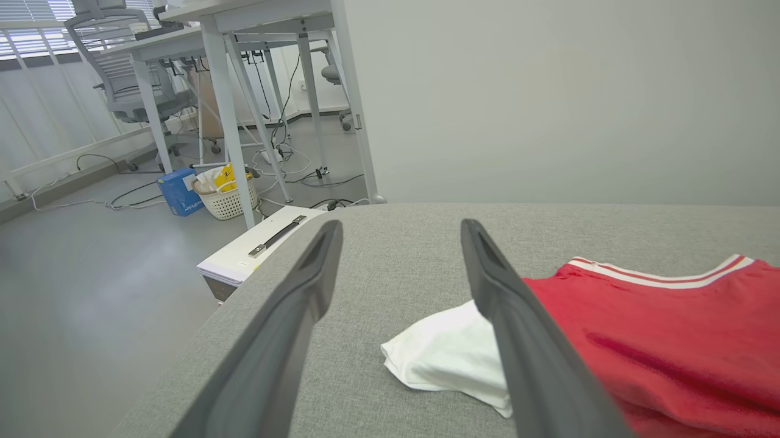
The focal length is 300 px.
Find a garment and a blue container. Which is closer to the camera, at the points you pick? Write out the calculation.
Garment: at (673, 336), depth ≈ 19.1 cm
Blue container: at (174, 184), depth ≈ 142.3 cm
Comparison: 19.1 < 142.3
Answer: garment
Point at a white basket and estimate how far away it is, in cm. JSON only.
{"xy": [220, 201], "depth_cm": 132.5}
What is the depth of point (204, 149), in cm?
240.5
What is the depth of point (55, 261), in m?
1.303
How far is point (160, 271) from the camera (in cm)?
110.6
